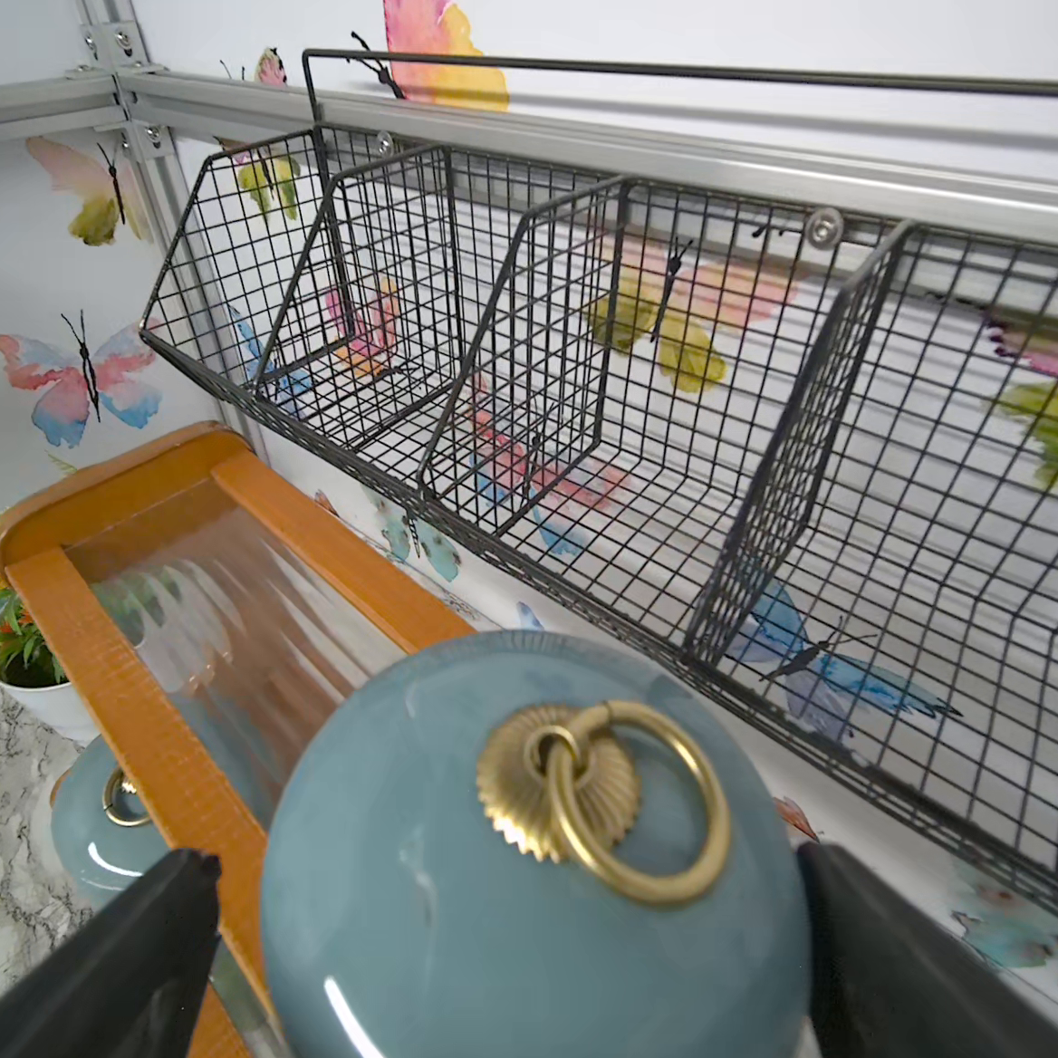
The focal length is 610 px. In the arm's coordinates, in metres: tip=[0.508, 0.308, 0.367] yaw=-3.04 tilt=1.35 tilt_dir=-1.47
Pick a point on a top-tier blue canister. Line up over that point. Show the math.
Top-tier blue canister: at (534, 874)
Spot straight below the gripper: (490, 886)
Error right in the image ≈ 0.005 m
Error up in the image ≈ -0.009 m
Image right, in the arm's axes = (cos(yaw), sin(yaw)) = (cos(-3.04), sin(-3.04)) = (-0.995, -0.101)
Image up, in the arm's axes = (-sin(yaw), cos(yaw)) = (0.101, -0.995)
Move = error right * image right + error up * image up = 0.005 * (-0.995, -0.101) + (-0.009) * (0.101, -0.995) = (-0.006, 0.008) m
Goal = tip + move = (0.508, 0.308) + (-0.006, 0.008) = (0.502, 0.316) m
Length of the move = sqrt((-0.006)^2 + 0.008^2) = 0.010 m
Lined up already (within 0.02 m)? 0.010 < 0.02, so yes
